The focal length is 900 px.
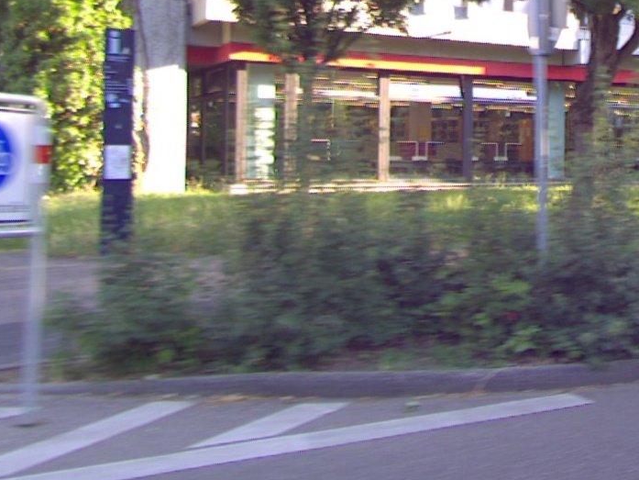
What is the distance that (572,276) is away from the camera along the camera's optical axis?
20.4 feet

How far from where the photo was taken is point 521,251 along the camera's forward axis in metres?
6.54

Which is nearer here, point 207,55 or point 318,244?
point 318,244

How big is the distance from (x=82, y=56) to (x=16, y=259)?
8.53 metres

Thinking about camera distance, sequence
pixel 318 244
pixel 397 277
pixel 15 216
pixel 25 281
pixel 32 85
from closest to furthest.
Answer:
pixel 15 216 → pixel 318 244 → pixel 397 277 → pixel 25 281 → pixel 32 85

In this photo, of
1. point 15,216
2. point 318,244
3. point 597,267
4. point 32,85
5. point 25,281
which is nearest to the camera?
point 15,216

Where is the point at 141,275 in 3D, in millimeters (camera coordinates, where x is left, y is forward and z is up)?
(1161, 6469, -212)

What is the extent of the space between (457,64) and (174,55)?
699 cm

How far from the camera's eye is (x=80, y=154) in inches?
780

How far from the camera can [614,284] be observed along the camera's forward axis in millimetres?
5960

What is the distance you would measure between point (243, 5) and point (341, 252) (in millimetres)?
6938

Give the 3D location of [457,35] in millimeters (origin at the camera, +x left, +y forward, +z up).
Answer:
(-3525, 22632, 5019)

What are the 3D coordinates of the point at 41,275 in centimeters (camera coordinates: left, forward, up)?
(286, 1034, -32)

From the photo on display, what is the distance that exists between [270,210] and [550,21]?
92.8 inches

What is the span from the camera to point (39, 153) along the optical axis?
17.5ft

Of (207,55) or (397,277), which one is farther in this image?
(207,55)

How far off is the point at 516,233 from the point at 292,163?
1.73 m

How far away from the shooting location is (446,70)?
911 inches

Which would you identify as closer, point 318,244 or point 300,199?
point 300,199

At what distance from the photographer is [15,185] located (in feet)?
17.2

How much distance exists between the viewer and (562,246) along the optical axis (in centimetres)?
623

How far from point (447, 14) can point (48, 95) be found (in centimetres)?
913

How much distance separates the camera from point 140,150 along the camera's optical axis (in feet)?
67.7
